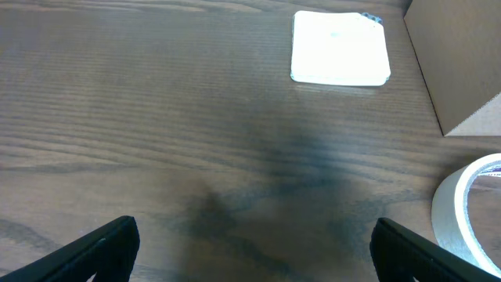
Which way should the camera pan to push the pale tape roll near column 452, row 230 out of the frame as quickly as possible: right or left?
left
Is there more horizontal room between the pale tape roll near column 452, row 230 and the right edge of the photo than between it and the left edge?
no
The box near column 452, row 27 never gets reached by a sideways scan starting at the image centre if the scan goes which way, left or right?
left
